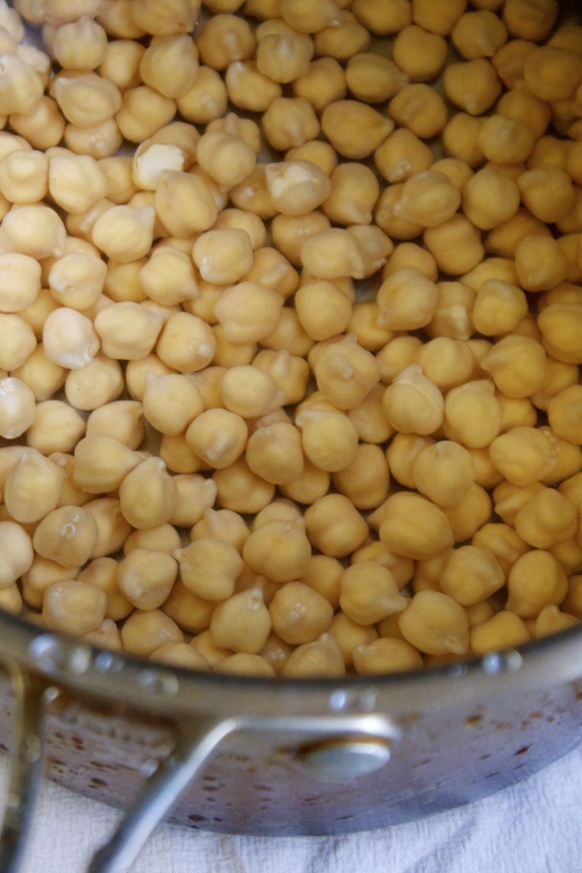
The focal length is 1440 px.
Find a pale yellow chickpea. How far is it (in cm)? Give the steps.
Location: (414, 526)
Edges: (385, 507), (448, 548)
Apparent size = √((448 − 385)² + (548 − 507)²) = 75 px
Actual size ≈ 1.5 cm
Depth = focal length × actual size / apparent size = 1440 × 1.5 / 75 = 28.8 cm
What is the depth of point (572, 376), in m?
0.314
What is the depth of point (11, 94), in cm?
31.6
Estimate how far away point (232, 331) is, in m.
0.312
